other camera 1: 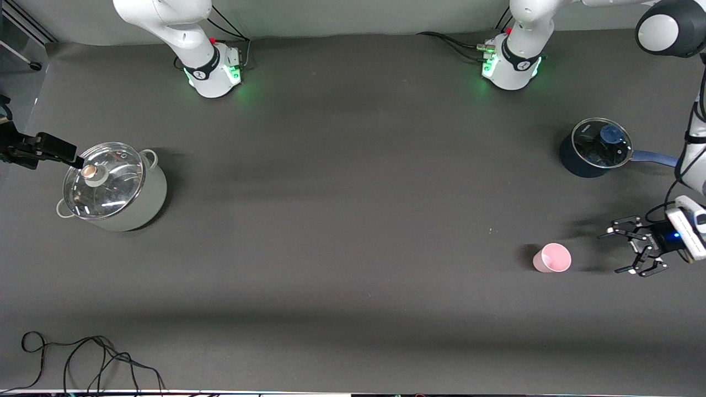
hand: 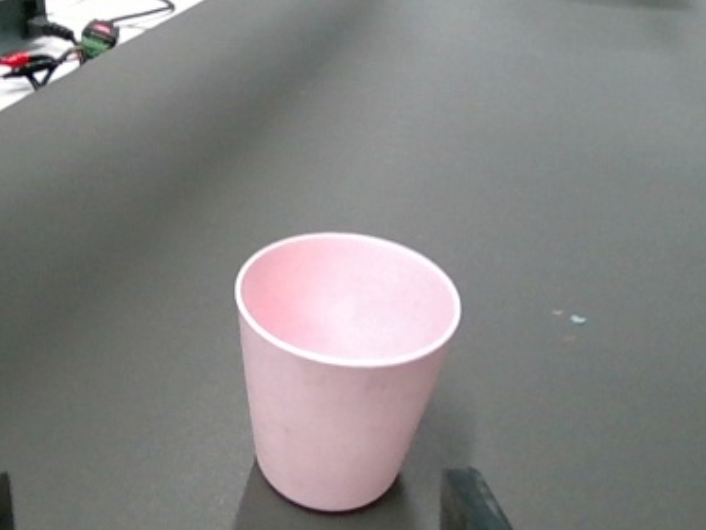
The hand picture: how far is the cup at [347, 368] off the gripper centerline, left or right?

1.2 inches right

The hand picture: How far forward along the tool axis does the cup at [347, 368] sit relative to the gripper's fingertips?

2.3 inches

